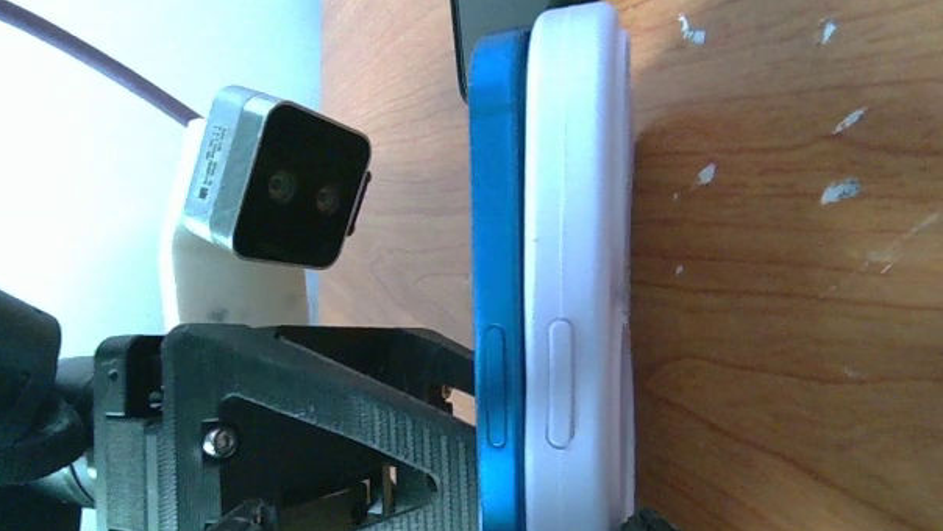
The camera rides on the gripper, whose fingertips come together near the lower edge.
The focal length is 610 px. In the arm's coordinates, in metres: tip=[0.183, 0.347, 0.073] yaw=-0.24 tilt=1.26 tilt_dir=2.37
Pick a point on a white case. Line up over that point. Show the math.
White case: at (584, 261)
Spot straight below the gripper: (763, 488)
Error right in the image ≈ 0.017 m (measured parallel to the ground, though from here the point appears left of the landing spot)
Error up in the image ≈ 0.040 m
Image right, in the arm's axes = (cos(yaw), sin(yaw)) = (cos(-0.24), sin(-0.24)) = (0.971, -0.238)
Image up, in the arm's axes = (-sin(yaw), cos(yaw)) = (0.238, 0.971)
Move = error right × image right + error up × image up = 0.017 × (0.971, -0.238) + 0.040 × (0.238, 0.971) = (0.026, 0.035) m
Goal = tip + move = (0.183, 0.347) + (0.026, 0.035) = (0.209, 0.382) m
Length of the move = √(0.026² + 0.035²) = 0.044 m
Lined up already (within 0.02 m)? 0.044 ≥ 0.02, so no
